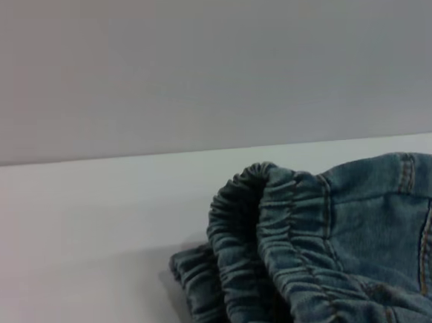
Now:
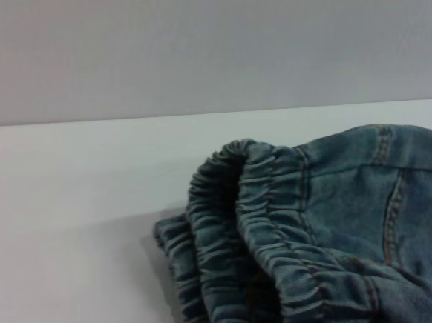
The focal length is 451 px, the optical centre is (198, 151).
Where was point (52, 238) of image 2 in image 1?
[71, 272]
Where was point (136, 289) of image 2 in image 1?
[152, 322]
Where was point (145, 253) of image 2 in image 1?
[163, 287]
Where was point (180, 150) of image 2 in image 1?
[197, 186]
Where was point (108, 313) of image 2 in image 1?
out of view
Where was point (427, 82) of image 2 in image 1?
out of view
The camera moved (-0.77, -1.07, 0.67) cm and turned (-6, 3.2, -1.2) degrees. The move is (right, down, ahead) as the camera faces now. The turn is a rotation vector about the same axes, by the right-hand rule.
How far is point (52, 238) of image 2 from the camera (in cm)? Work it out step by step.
In image 1: (71, 272)
Lens distortion: small
With the camera's turn undone = (71, 272) rotated by (6, -3.2, 1.2) degrees = (44, 221)
Shift in y = 221 - 238 = -17 px
Pixels from centre = 221 - 151 = 70 px
Depth = (focal length * move down - pixels from centre * move ahead) / shift = (451 * (-1.07) - 70 * 0.67) / (-17) = (-482.57 - 46.9) / (-17) = -529.47 / (-17) = 31.1 cm
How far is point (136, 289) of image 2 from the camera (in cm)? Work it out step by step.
In image 1: (152, 322)
Lens distortion: small
With the camera's turn undone = (152, 322) rotated by (6, -3.2, 1.2) degrees = (125, 270)
Shift in y = 270 - 289 = -19 px
Pixels from centre = 270 - 151 = 119 px
Depth = (focal length * move down - pixels from centre * move ahead) / shift = (451 * (-1.07) - 119 * 0.67) / (-19) = (-482.57 - 79.73) / (-19) = -562.3 / (-19) = 29.6 cm
